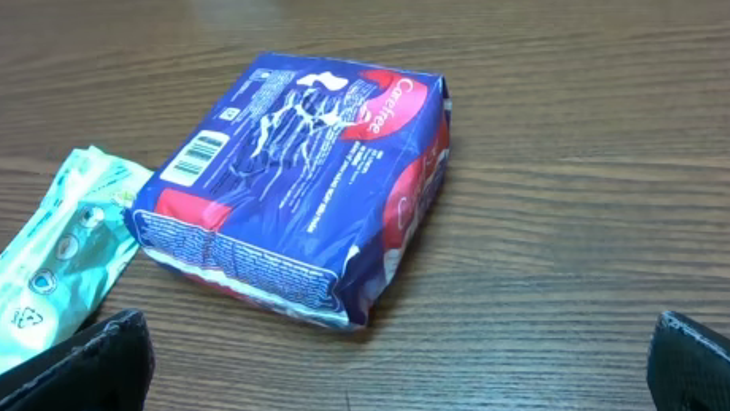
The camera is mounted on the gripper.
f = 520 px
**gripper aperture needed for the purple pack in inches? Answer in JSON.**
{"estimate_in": 4.7}

